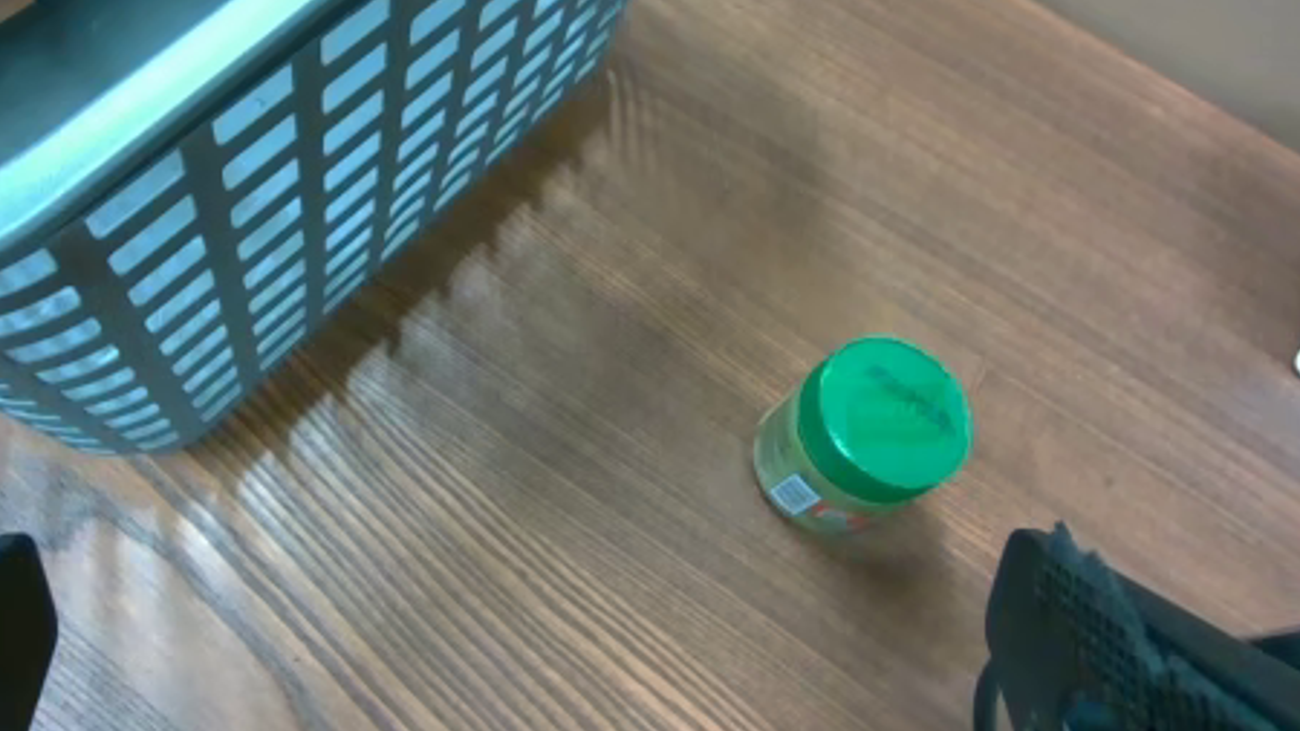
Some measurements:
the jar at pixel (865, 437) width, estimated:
6 centimetres.
